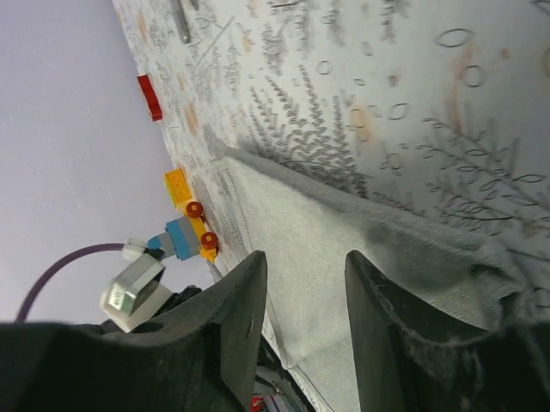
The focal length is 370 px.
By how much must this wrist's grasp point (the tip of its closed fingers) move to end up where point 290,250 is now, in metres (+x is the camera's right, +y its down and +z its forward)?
(-0.002, 0.011, 0.108)

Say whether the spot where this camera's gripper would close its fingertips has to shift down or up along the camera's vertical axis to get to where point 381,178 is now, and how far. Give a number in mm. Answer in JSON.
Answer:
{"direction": "up", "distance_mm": 31}

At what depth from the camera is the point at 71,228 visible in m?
0.841

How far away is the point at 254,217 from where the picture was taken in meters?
0.292

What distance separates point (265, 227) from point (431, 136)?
0.182 m

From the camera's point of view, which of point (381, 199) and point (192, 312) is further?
point (381, 199)

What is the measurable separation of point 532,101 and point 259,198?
198mm

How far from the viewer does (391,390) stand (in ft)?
0.210

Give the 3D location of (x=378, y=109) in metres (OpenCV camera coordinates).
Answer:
(0.037, -0.034, 0.130)

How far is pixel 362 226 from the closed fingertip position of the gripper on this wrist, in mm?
29

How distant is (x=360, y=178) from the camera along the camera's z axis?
158 mm

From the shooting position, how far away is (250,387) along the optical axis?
4.21 inches

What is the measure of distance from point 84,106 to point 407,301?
85.1cm

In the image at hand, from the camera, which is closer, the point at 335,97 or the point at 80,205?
the point at 335,97

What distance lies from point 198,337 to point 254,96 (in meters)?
0.195

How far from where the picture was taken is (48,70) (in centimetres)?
75.6

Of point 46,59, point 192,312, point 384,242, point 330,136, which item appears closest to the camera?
point 192,312

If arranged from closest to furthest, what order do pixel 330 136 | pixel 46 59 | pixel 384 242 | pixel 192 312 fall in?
pixel 192 312
pixel 384 242
pixel 330 136
pixel 46 59

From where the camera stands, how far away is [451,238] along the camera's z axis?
0.114 m

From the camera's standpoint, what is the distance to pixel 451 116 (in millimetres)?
102

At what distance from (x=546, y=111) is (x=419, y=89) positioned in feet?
0.127

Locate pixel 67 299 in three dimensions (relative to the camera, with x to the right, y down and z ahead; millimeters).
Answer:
(-465, 210, 872)

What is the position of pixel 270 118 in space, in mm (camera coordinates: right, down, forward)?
(-2, -53, 227)

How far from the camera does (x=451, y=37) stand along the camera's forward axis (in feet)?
0.303

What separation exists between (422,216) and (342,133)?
51mm

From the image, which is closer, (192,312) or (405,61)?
(192,312)

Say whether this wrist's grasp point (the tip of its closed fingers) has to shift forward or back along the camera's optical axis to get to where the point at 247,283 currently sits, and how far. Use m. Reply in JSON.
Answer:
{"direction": "back", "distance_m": 0.045}
